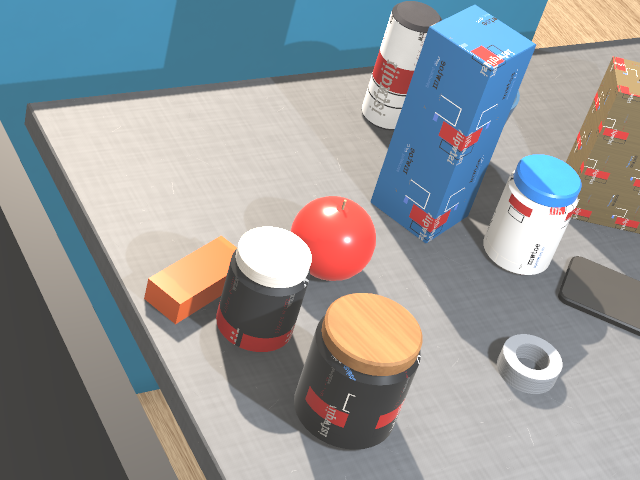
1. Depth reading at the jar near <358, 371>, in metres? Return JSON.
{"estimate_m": 1.12}
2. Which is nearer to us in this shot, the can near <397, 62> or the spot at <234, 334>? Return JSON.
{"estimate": "spot at <234, 334>"}
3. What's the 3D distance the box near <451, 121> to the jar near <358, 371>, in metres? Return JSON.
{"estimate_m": 0.30}
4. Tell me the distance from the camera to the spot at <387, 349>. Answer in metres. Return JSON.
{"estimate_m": 1.12}
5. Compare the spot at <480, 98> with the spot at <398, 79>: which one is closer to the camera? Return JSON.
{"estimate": "spot at <480, 98>"}
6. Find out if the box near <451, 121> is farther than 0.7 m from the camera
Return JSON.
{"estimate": true}
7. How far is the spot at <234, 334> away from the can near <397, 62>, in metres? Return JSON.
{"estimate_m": 0.39}
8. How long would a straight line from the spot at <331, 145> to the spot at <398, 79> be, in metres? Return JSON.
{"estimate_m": 0.10}
